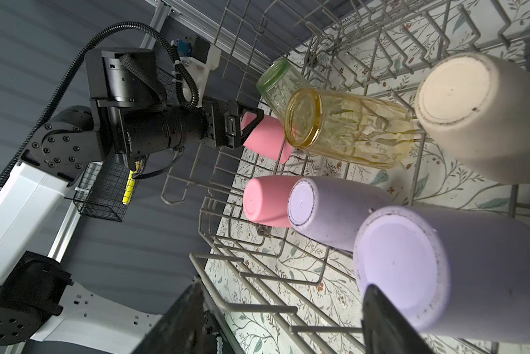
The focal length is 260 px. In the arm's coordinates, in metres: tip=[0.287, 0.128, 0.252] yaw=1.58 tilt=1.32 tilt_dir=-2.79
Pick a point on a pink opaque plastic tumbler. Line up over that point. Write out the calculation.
Pink opaque plastic tumbler: at (266, 191)
Spot straight below the gripper: (511, 337)
Error right in the image ~ -0.171 m
Error up in the image ~ 0.162 m
Image right, in the arm's axes = (cos(yaw), sin(yaw)) = (cos(1.58), sin(1.58)) = (-0.009, 1.000)
Image up, in the arm's axes = (-sin(yaw), cos(yaw)) = (-1.000, -0.009)
Move = error right * image right + error up * image up = -0.171 * (-0.009, 1.000) + 0.162 * (-1.000, -0.009) = (-0.160, -0.172) m
Target = tip + move = (0.287, 0.128) + (-0.160, -0.172) = (0.127, -0.044) m
Distance to move = sqrt((-0.160)**2 + (-0.172)**2) = 0.235 m
Lined up to begin with (within 0.02 m)? 0.235 >= 0.02, so no
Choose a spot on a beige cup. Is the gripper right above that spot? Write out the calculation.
Beige cup: at (492, 115)
Spot straight below the gripper: (511, 337)
Error right in the image ~ 0.078 m (measured parallel to the ground, though from here the point appears left of the landing spot)
Error up in the image ~ 0.088 m
Image right, in the arm's axes = (cos(yaw), sin(yaw)) = (cos(1.58), sin(1.58)) = (-0.009, 1.000)
Image up, in the arm's axes = (-sin(yaw), cos(yaw)) = (-1.000, -0.009)
Move = error right * image right + error up * image up = 0.078 * (-0.009, 1.000) + 0.088 * (-1.000, -0.009) = (-0.089, 0.077) m
Target = tip + move = (0.287, 0.128) + (-0.089, 0.077) = (0.198, 0.205) m
Distance to move = sqrt((-0.089)**2 + 0.077**2) = 0.118 m
Lined up (within 0.02 m)? 0.118 >= 0.02, so no
